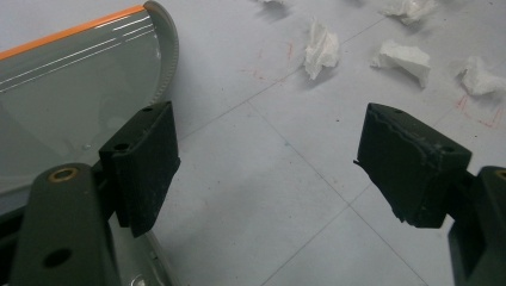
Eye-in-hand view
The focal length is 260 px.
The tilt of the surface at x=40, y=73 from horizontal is 6 degrees.
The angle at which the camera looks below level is 60 degrees.
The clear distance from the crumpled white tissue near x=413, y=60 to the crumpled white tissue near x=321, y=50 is 0.029 meters.
